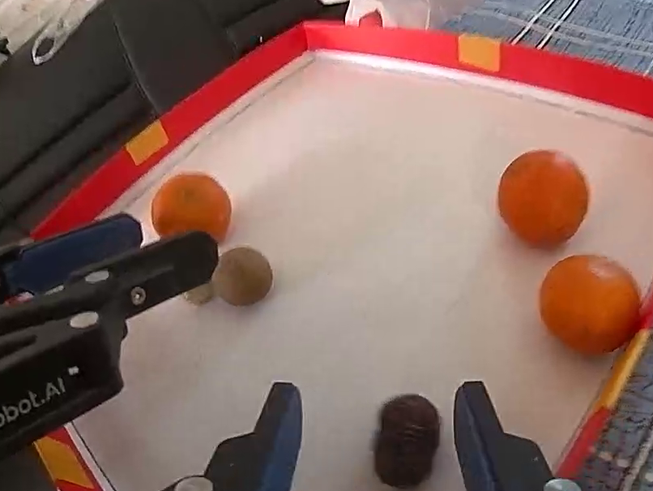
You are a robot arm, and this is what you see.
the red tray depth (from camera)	18 cm.
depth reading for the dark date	13 cm.
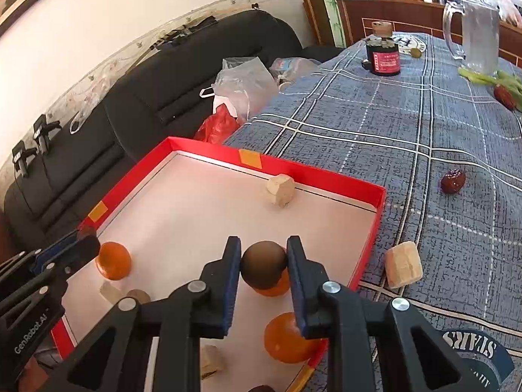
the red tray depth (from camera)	16 cm.
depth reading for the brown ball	11 cm.
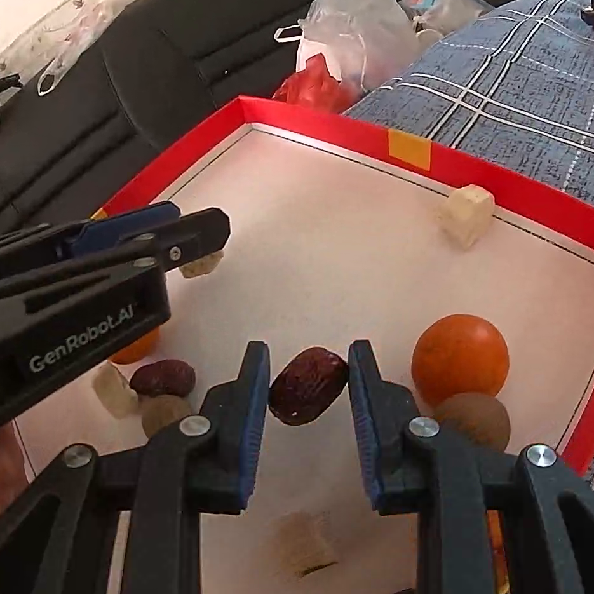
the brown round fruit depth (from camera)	9 cm.
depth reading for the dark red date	11 cm.
